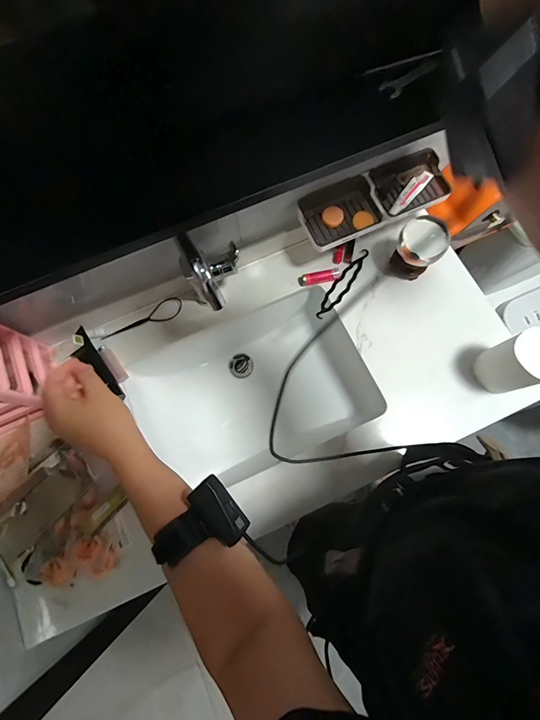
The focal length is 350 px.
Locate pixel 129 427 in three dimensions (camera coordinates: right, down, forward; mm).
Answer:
(-162, 78, 399)

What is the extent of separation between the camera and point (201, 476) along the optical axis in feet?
2.526

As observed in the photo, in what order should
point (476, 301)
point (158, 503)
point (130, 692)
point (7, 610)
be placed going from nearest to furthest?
point (158, 503), point (7, 610), point (476, 301), point (130, 692)

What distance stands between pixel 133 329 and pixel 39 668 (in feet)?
1.881

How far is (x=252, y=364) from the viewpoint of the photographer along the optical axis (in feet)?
2.801

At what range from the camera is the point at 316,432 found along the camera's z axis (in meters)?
0.753

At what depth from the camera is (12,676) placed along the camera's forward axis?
1.706 feet

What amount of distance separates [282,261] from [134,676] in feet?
5.190

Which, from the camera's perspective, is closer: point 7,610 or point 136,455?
point 136,455

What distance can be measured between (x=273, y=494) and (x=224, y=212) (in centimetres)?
44.0

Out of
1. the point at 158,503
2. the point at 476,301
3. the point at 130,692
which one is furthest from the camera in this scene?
the point at 130,692

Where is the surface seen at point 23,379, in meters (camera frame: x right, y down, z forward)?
(-0.402, 0.032, 0.566)

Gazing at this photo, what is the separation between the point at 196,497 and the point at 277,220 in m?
0.514

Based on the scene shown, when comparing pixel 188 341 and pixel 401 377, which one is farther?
pixel 188 341

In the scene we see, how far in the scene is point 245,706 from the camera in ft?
0.895

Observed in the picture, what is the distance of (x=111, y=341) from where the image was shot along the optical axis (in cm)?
68.2

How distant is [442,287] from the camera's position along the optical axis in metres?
0.697

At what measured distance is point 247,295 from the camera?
2.262ft

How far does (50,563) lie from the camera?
55.9 centimetres

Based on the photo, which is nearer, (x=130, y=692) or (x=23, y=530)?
(x=23, y=530)

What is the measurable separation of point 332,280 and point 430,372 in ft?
0.851

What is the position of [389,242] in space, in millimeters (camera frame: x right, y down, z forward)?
(250, -246, 725)

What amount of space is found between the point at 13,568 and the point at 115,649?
40.54 inches
